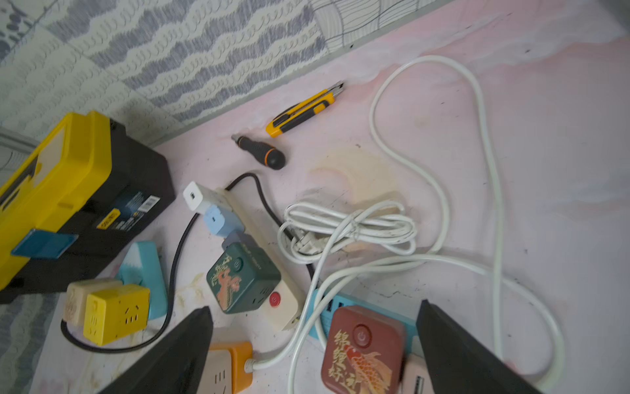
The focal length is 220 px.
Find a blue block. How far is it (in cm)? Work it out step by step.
Pixel: (221, 220)
Opposite edges: (203, 215), (243, 230)
Span in the image = √((243 - 203)² + (230 - 215)²) = 43 px
Real span ≈ 6.0 cm
Depth = focal length × real span / span in the image = 220 × 6.0 / 43 = 30.7 cm
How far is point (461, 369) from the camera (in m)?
0.07
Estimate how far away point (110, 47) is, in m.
0.41
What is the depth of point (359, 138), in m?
0.34
